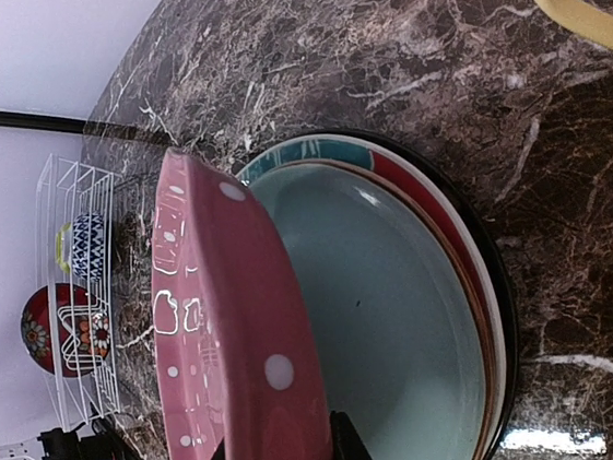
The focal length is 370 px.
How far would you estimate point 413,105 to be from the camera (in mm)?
180

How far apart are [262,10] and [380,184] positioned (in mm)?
219

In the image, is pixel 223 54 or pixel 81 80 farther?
pixel 81 80

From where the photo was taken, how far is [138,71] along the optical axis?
504 millimetres

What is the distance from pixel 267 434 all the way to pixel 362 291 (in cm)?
10.4

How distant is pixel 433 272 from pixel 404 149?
0.052m

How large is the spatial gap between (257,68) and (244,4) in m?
0.082

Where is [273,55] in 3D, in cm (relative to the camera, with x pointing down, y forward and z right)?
(-13.3, 26.4, -2.4)

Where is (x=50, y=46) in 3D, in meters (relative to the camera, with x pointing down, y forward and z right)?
(-0.354, 0.536, -0.480)

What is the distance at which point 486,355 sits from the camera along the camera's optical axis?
11.2 cm

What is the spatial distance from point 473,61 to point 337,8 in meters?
0.109

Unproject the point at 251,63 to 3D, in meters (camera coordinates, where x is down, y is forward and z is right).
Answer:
(-0.136, 0.284, -0.044)

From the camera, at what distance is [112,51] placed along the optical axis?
607 mm

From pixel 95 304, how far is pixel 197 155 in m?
0.343

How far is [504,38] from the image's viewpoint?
0.143 metres

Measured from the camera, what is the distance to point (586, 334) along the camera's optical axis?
4.62 inches

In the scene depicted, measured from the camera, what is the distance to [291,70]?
0.817 feet

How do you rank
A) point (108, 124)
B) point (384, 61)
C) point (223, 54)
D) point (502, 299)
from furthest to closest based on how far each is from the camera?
point (108, 124) > point (223, 54) > point (384, 61) > point (502, 299)

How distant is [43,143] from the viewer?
0.792 meters

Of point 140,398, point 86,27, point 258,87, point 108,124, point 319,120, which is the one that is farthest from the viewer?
point 108,124

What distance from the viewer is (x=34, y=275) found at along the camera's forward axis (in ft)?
2.398

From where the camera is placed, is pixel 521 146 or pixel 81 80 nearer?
pixel 521 146

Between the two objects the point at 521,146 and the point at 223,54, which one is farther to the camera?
the point at 223,54
